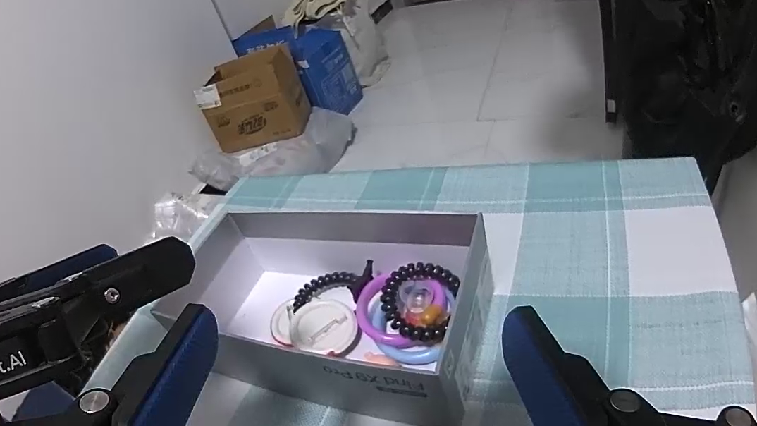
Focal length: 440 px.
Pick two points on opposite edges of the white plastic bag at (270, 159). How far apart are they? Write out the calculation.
Physical span ≈ 47.1 cm
Edges: (208, 184), (354, 126)
Span in the image = √((354 − 208)² + (184 − 126)²) = 157 px
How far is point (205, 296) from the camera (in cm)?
28.0
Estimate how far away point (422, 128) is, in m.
1.29
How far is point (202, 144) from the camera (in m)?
1.27
